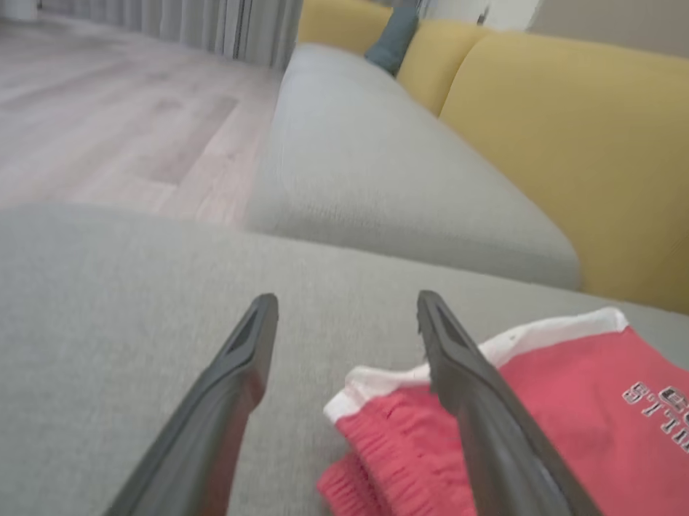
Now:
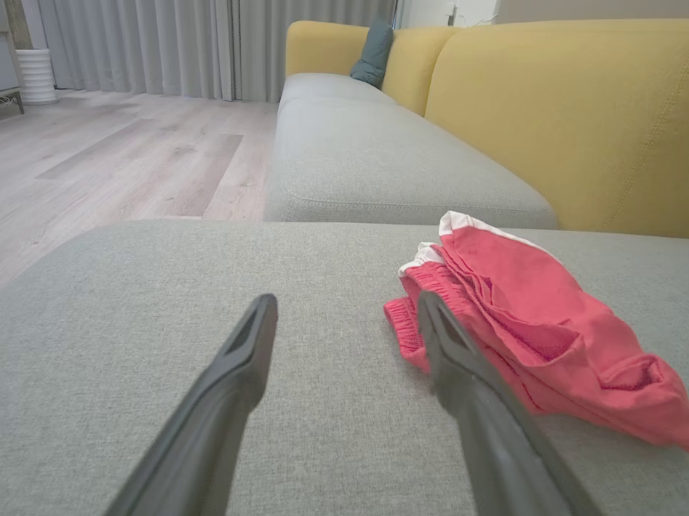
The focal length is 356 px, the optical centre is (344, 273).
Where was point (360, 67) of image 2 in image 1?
[377, 50]
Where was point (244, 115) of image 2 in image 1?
[244, 77]
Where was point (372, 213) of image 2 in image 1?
[382, 235]
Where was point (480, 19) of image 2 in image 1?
[514, 26]
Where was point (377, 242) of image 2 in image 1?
[400, 300]
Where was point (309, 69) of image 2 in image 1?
[322, 41]
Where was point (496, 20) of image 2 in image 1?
[532, 29]
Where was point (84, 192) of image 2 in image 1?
[45, 133]
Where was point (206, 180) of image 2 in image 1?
[190, 144]
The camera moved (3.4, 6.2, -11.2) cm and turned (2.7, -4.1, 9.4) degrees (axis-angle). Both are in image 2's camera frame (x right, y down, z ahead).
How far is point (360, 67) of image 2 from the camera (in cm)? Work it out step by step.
Same point in image 1: (377, 50)
Lens distortion: small
With the camera's turn undone = (377, 50) rotated by (-2.7, 4.1, -9.4) degrees = (367, 67)
Parallax in x = 367 - 360 = 7 px, too small to triangulate
Depth ≈ 226.3 cm
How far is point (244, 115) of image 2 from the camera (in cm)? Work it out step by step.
Same point in image 1: (244, 77)
Lens distortion: small
With the camera's turn undone = (244, 77) rotated by (-2.7, 4.1, -9.4) degrees = (245, 118)
Parallax in y = 118 - 115 = 3 px, too small to triangulate
Depth ≈ 280.6 cm
